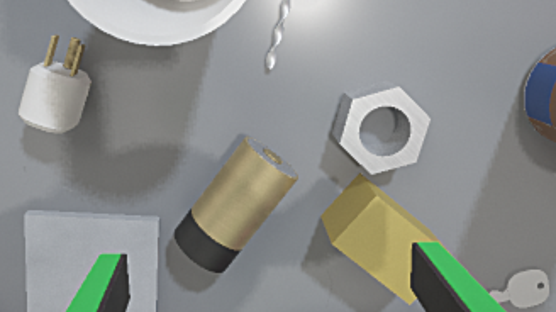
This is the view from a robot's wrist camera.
Which is nearer to us in this shot, the charger at pixel (56, 90) or the nut at pixel (400, 139)?
1) the charger
2) the nut
Answer:
1
depth from camera for the battery at pixel (234, 206)
1) 24.6cm
2) 12.0cm
Answer:
1
Depth reading at pixel (150, 89)?
1) 25.9cm
2) 15.7cm
Answer:
1
How far from the camera would you say the tile at pixel (72, 256) is?
1) 48.8cm
2) 27.5cm
Answer:
2
